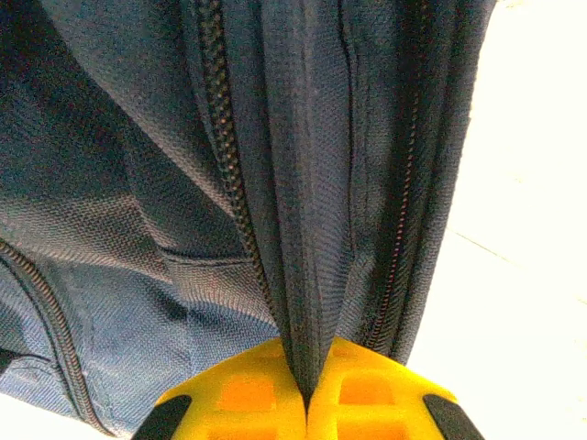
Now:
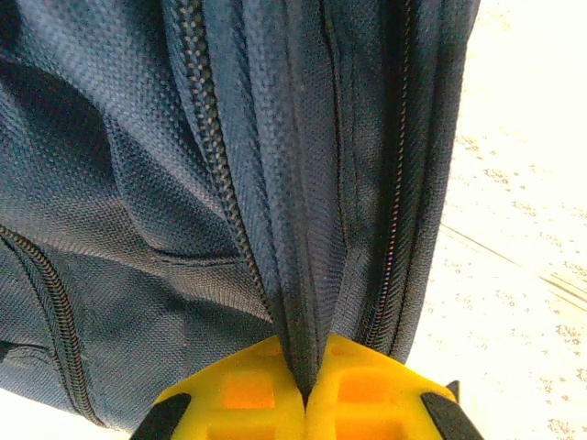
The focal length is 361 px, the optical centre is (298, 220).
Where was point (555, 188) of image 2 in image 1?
[574, 186]
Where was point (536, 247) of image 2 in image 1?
[549, 252]
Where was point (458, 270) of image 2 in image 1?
[464, 277]
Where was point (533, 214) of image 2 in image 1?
[547, 217]
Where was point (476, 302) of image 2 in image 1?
[483, 311]
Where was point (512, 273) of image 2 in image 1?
[522, 281]
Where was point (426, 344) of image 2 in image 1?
[429, 355]
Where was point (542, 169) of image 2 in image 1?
[560, 164]
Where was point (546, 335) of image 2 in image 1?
[559, 349]
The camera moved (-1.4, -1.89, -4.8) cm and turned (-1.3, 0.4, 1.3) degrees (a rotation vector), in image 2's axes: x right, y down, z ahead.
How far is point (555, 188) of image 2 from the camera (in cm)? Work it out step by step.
In image 1: (574, 186)
Lens distortion: small
With the camera's turn undone = (574, 186) rotated by (1.3, -0.4, -1.3) degrees = (570, 172)
Shift in y = 172 - 188 = -16 px
Pixels from centre = 172 - 220 = -48 px
Depth = (focal length * move down - pixels from centre * move ahead) / shift = (361 * (-1.89) - (-48) * (-4.8)) / (-16) = (-682.29 - 230.4) / (-16) = -912.69 / (-16) = 57.0 cm
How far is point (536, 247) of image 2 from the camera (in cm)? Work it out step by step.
In image 1: (549, 252)
Lens distortion: small
With the camera's turn undone = (549, 252) rotated by (1.3, -0.4, -1.3) degrees = (545, 238)
Shift in x = 545 - 536 = 9 px, too small to triangulate
Depth by eye: about 71.5 cm
